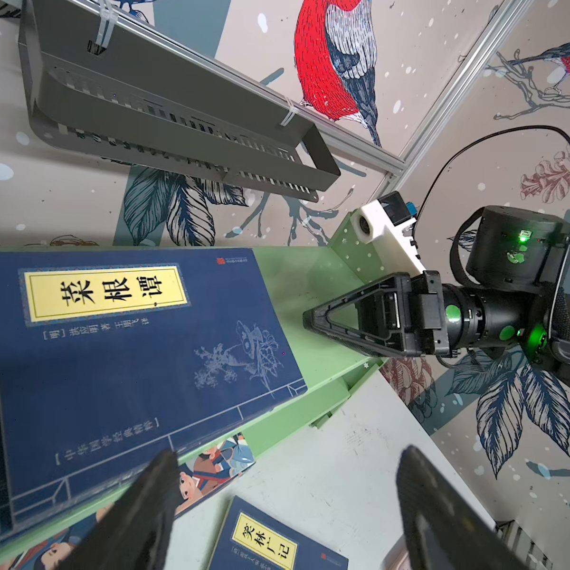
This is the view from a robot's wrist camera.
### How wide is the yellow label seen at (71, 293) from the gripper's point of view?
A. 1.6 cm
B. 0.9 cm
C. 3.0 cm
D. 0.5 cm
C

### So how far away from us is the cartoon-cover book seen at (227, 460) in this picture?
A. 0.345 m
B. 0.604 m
A

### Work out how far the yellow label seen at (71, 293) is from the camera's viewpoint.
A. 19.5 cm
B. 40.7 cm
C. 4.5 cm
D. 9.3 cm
A

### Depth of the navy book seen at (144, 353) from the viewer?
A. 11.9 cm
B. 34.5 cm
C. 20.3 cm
C

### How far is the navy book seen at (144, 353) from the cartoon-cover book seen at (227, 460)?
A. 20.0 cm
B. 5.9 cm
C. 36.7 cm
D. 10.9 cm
A

